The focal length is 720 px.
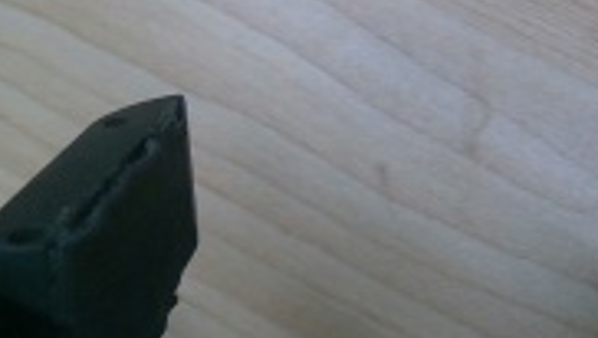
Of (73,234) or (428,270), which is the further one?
(428,270)

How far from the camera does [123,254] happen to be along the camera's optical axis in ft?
0.25

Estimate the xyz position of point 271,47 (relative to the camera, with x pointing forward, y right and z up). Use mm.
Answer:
(143, -5, 24)

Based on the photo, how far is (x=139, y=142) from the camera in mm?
84

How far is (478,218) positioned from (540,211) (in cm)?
1.1

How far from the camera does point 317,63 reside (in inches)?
5.51

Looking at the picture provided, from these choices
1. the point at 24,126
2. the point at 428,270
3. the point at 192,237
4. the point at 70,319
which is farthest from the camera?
the point at 24,126

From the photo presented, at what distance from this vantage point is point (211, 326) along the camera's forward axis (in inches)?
4.94

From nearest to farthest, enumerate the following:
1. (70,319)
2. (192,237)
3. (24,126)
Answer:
(70,319)
(192,237)
(24,126)

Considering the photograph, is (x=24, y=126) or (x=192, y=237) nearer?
(x=192, y=237)

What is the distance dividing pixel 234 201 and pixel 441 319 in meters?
0.04

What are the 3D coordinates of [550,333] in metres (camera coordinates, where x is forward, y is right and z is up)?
(0.117, 0.041, -0.027)

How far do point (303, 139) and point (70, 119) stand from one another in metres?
0.04

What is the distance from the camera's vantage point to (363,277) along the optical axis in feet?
0.41

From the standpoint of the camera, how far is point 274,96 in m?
0.14

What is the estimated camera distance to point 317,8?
0.475 feet

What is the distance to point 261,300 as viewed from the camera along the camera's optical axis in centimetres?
12.6

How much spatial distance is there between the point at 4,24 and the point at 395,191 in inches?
3.46

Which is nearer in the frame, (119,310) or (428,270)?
(119,310)

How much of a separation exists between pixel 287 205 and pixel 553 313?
49mm

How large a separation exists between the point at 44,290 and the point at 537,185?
0.09 meters

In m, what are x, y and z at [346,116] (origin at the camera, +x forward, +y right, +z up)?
(0.135, 0.009, 0.010)

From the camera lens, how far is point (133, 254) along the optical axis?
80mm
